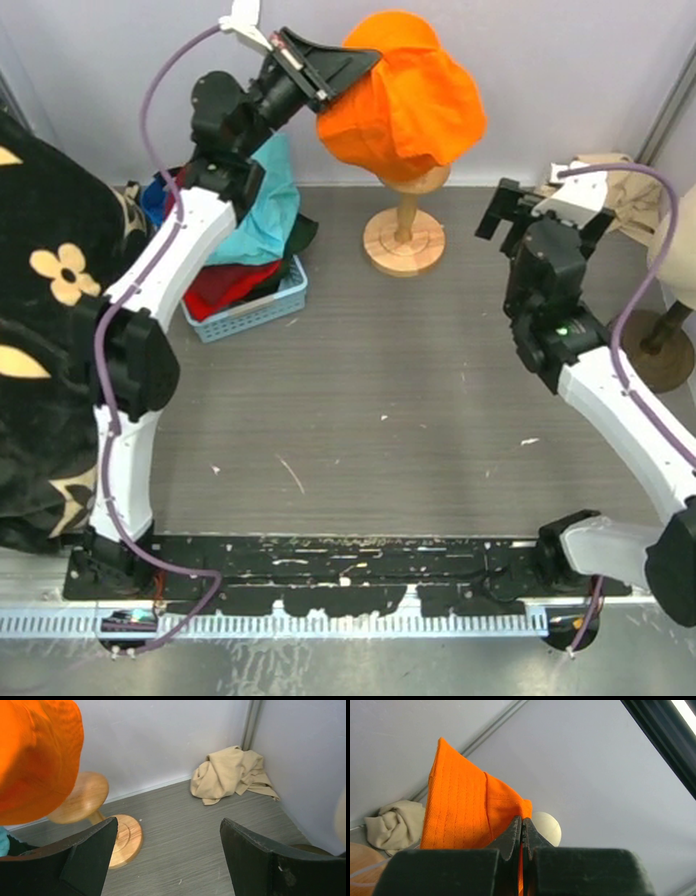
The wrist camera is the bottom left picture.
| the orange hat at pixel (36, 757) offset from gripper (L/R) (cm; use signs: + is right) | -13 |
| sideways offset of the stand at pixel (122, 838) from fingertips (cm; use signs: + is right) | -12 |
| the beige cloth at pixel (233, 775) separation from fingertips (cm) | 40 |
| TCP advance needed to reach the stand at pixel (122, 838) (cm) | 14 |
